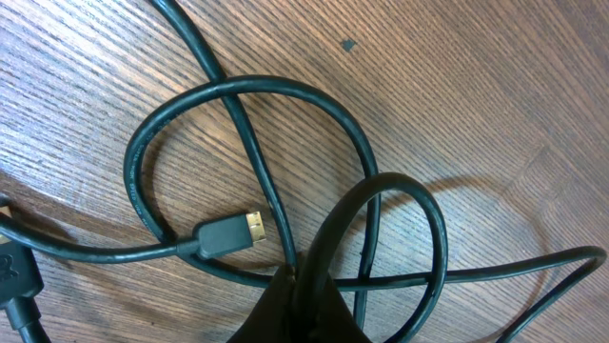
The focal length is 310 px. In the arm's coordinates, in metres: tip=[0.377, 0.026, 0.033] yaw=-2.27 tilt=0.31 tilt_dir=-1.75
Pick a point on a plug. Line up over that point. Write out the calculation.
Plug: pixel (226, 234)
Where the gripper would land: (277, 223)
Offset right in the image ≈ -0.021 m
Offset up in the image ≈ -0.001 m
Image right, in the arm's axes = (cos(yaw), sin(yaw)) = (cos(-2.27), sin(-2.27)) = (-0.644, -0.765)
Image up, in the arm's axes = (-sin(yaw), cos(yaw)) = (0.765, -0.644)
Move = offset right × image right + offset up × image up = -0.021 × (-0.644, -0.765) + (-0.001) × (0.765, -0.644) = (0.013, 0.017) m
Target = tip + move = (0.377, 0.026) + (0.013, 0.017) = (0.390, 0.043) m
Distance to move = √(0.013² + 0.017²) = 0.021 m
Lined up already (within 0.02 m)? 0.021 ≥ 0.02, so no
